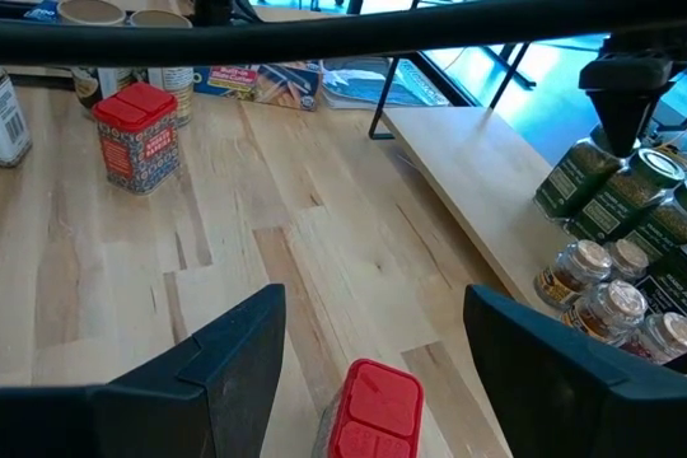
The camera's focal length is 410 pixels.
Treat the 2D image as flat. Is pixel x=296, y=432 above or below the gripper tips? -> below
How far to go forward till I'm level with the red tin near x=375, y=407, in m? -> 0.087
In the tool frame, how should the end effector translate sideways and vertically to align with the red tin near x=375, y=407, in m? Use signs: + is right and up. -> 0.010, -0.120
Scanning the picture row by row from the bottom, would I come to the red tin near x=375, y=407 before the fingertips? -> yes
